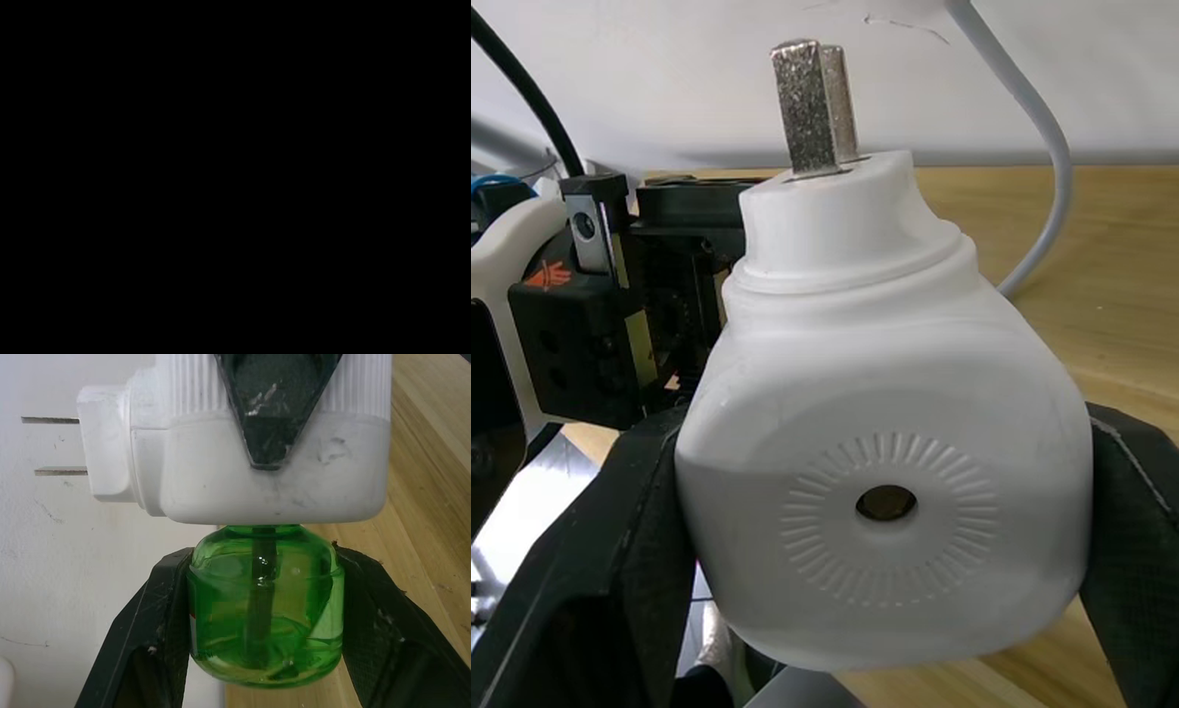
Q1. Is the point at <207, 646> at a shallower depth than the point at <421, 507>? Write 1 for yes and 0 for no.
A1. 1

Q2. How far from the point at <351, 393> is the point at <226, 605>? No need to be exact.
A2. around 5 cm

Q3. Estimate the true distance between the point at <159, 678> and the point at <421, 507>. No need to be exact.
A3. around 30 cm

